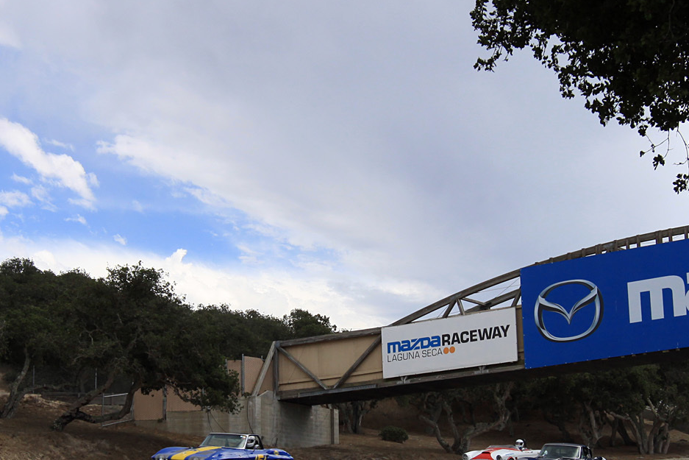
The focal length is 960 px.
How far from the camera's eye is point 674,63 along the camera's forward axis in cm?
896

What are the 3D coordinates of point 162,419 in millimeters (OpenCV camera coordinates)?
(-11877, 12442, 61647)

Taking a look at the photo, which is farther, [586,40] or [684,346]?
[684,346]

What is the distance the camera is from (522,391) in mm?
68585

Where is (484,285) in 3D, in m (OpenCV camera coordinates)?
(6.91, 2.80, 47.02)

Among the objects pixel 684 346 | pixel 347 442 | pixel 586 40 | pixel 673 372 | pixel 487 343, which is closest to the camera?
pixel 586 40

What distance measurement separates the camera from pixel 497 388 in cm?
6213

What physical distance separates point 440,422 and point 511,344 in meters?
33.7

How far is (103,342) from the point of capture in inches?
1568

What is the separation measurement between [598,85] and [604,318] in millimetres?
33034

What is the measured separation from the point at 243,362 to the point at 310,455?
7.36m

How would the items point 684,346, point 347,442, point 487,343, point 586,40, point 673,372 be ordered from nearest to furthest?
point 586,40 < point 684,346 < point 487,343 < point 347,442 < point 673,372

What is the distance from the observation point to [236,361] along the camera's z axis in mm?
53545

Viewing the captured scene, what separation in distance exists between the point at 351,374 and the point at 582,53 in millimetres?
42148

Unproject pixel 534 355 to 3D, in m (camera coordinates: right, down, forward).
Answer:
(8.74, 5.83, 43.81)

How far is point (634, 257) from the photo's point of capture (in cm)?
4095

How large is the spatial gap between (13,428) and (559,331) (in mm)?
24662

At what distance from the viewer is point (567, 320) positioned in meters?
42.7

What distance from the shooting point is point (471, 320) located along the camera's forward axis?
1834 inches

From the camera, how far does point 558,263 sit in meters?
43.5

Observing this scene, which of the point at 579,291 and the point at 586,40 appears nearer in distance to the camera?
the point at 586,40

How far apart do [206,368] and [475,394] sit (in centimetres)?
2828

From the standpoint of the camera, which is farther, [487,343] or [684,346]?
[487,343]
